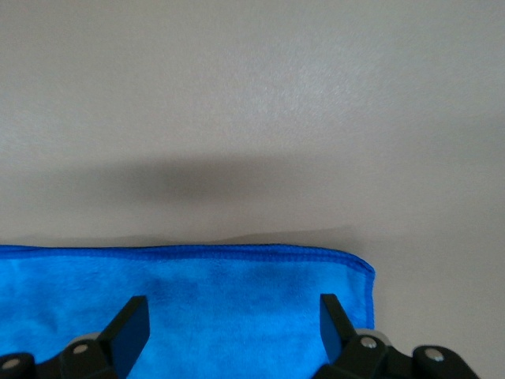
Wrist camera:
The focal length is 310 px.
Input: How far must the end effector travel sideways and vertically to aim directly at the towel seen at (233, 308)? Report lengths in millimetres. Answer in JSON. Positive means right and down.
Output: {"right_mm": -3, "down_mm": 29}
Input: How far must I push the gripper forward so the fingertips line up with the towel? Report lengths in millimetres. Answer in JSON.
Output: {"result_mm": 49}
